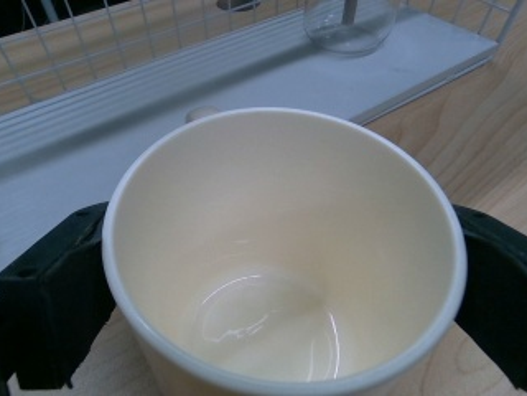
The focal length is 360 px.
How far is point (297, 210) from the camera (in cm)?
12.5
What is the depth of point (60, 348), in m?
0.067
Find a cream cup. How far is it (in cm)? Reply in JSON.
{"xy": [284, 266], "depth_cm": 14.5}
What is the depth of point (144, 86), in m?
0.272
